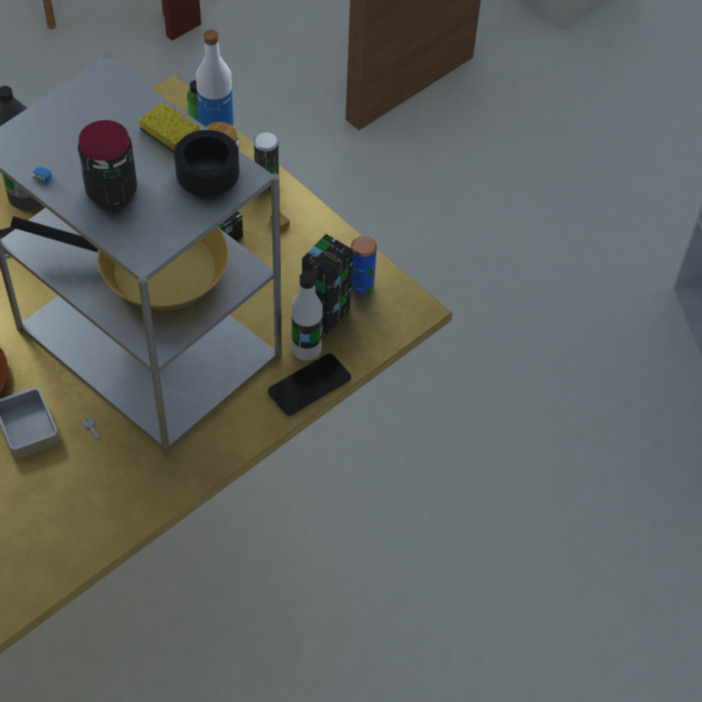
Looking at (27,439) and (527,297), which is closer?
(27,439)

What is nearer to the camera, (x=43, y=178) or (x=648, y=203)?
(x=43, y=178)

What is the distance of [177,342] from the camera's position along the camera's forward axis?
2580mm

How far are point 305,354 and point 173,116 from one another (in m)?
0.603

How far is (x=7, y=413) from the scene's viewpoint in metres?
2.802

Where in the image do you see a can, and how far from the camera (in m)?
(267, 152), 3.060 m

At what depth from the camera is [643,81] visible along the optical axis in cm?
468.5

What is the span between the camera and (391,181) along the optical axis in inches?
173.07

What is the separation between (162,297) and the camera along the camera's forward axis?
2.633m

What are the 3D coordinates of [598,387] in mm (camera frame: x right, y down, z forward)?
(684, 100, 3975)

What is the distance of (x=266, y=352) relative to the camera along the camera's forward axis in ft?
9.493

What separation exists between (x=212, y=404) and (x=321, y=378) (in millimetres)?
223

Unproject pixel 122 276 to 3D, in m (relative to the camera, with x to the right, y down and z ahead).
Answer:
(-0.422, -0.137, 2.658)

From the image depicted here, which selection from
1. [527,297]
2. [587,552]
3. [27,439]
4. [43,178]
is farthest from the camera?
[527,297]

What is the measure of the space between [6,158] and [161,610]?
1451 millimetres

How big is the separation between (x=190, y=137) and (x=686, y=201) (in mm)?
2331

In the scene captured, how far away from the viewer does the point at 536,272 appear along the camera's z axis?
13.801 ft

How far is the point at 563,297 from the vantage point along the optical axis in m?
4.153
